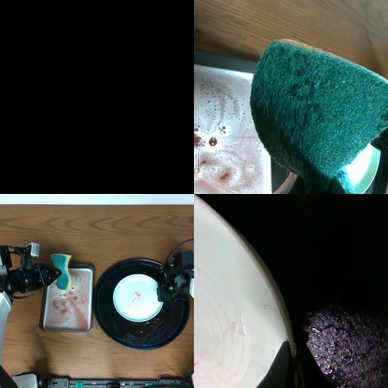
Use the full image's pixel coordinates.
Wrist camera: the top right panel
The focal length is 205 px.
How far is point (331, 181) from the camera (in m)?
0.084
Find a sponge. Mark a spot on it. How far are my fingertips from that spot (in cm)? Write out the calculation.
Where the fingertips would meet: pixel (314, 186), depth ~ 9.5 cm
Sponge: pixel (321, 113), depth ~ 7.9 cm
Forward = object depth - fingertip depth = 7.9 - 9.5 = -1.6 cm
Right of the fingertips ~ 0.3 cm
Down from the fingertips ~ -3.4 cm
Straight-line distance = sqrt(forward**2 + right**2 + down**2) = sqrt((-1.6)**2 + 0.3**2 + (-3.4)**2) = 3.8 cm
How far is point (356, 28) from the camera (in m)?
0.504
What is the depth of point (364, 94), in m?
0.081
